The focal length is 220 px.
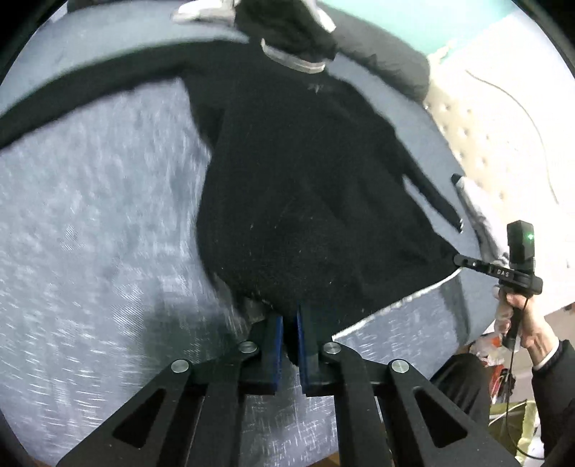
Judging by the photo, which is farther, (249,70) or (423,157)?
(423,157)

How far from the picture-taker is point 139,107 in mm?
175

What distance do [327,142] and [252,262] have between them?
0.197 meters

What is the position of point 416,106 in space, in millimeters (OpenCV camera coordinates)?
(693, -749, 878)

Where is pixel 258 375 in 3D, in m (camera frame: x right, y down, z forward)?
(-0.010, 0.043, 0.063)

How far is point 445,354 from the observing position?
0.919 feet

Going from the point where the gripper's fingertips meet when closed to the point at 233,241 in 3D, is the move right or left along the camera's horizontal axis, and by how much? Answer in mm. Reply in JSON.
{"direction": "left", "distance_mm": 40}

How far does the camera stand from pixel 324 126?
0.274 meters

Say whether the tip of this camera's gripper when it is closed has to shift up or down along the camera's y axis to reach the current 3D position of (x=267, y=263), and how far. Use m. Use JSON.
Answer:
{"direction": "up", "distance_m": 0.022}

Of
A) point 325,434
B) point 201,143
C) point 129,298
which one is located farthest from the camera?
point 201,143

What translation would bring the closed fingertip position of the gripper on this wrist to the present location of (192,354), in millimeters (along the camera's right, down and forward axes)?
(-68, 42, 3)

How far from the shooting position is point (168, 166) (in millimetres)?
181

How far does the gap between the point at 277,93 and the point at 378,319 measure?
0.314 m

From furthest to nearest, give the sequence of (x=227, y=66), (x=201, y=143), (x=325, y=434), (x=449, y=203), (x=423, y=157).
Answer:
(x=423, y=157), (x=449, y=203), (x=227, y=66), (x=201, y=143), (x=325, y=434)

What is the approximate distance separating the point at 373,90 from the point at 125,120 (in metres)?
0.835

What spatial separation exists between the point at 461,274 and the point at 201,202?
55.4 cm

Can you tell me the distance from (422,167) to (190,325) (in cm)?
67.1

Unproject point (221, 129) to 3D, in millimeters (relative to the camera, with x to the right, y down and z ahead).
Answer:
(-65, -112, 187)

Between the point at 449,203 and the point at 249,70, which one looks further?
the point at 449,203

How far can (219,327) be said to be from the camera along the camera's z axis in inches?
5.96

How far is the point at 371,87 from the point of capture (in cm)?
65.6

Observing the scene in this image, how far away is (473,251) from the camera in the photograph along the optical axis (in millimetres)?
522

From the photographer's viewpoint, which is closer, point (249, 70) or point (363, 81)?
point (249, 70)

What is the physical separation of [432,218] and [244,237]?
46.8 centimetres

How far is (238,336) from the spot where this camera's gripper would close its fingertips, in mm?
56

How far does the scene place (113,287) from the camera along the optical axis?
4.76 inches

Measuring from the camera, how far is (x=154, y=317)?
0.130 m
